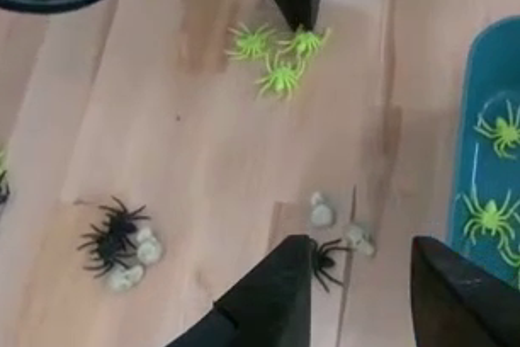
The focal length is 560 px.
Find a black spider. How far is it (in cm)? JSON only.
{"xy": [109, 245], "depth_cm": 31.0}
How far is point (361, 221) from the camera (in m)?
0.30
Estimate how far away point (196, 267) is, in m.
0.30
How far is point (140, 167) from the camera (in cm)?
32.9
